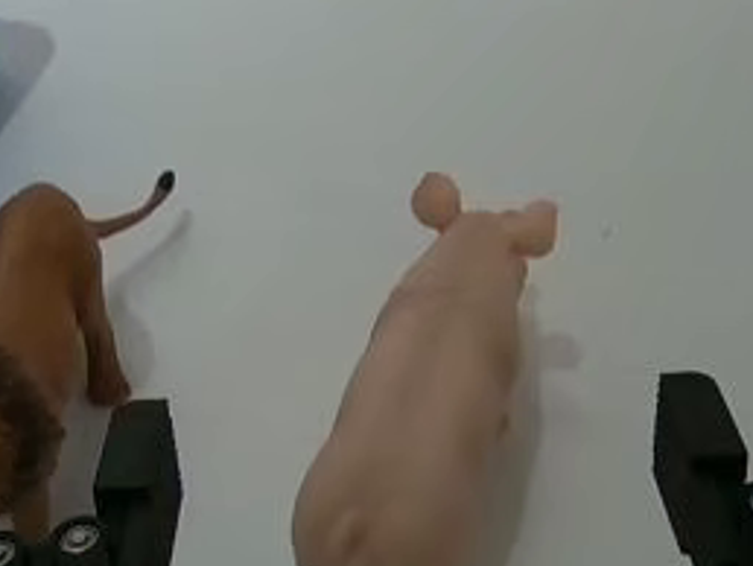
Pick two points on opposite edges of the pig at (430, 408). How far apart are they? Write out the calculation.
Real span ≈ 3.0 cm
Edge pixels: (351, 378), (503, 437)
Span in pixels = √((503 − 351)² + (437 − 378)²) = 163 px
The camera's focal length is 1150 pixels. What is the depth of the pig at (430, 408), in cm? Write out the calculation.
Distance from the camera = focal length × real span ÷ span in pixels = 1150 × 3.0 ÷ 163 = 21.2 cm
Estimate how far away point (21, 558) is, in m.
0.145
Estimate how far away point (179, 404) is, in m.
0.257
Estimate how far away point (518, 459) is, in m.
0.245
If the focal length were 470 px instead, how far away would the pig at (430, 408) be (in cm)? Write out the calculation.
Distance from the camera = focal length × real span ÷ span in pixels = 470 × 3.0 ÷ 163 = 8.7 cm
